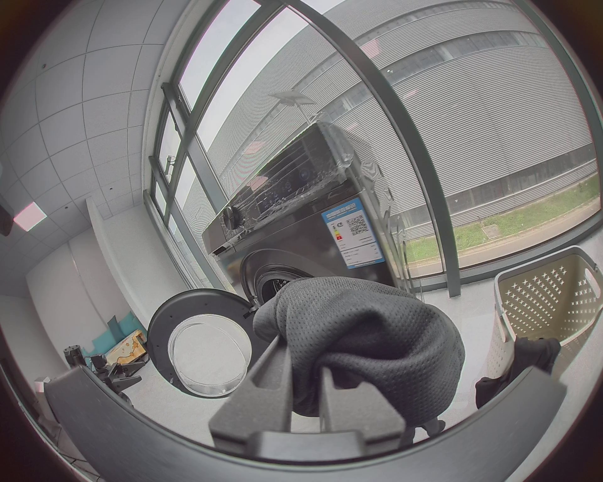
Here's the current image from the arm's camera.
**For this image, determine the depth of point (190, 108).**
1209 mm.

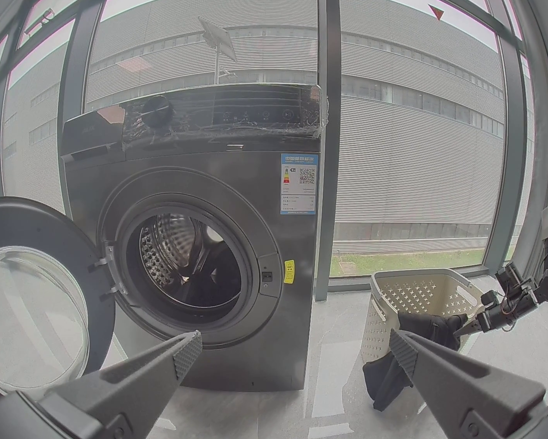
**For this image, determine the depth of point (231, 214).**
385 mm.

